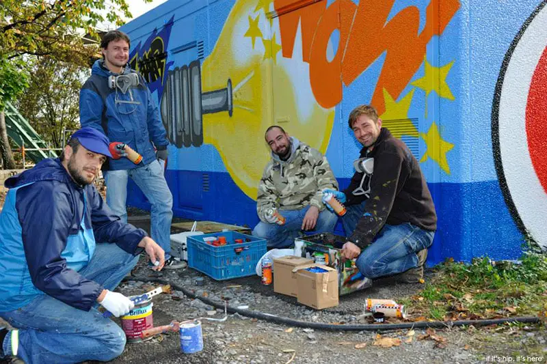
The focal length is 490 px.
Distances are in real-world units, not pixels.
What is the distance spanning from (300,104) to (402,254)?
105 inches

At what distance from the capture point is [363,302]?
13.9ft

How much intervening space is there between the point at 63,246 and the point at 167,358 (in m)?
1.01

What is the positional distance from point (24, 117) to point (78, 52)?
223 inches

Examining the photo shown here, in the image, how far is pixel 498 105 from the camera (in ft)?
16.4

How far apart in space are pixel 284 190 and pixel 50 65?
20015 millimetres

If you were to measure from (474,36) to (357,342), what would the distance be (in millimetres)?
3174

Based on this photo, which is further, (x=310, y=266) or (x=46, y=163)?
(x=310, y=266)

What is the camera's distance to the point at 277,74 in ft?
22.1

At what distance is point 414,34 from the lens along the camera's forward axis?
4.98 meters

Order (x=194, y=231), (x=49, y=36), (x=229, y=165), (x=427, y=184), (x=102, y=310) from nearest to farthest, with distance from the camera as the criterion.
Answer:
(x=102, y=310) → (x=427, y=184) → (x=194, y=231) → (x=229, y=165) → (x=49, y=36)

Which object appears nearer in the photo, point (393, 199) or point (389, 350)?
point (389, 350)

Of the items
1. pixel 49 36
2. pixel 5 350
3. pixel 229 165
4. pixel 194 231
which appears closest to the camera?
pixel 5 350

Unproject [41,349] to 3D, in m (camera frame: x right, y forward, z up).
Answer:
(-1.44, 3.05, -1.04)

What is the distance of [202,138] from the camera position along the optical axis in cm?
834

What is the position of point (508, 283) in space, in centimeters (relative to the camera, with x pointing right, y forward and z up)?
(207, 435, -90)

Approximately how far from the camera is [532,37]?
16.7 feet

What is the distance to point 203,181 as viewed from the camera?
8.41 meters

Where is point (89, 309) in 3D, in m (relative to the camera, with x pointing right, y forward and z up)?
(-1.12, 3.00, -0.78)

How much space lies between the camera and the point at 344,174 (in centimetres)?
588

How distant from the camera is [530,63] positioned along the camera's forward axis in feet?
16.7

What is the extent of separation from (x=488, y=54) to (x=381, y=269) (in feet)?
7.90

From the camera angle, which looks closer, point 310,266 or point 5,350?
point 5,350
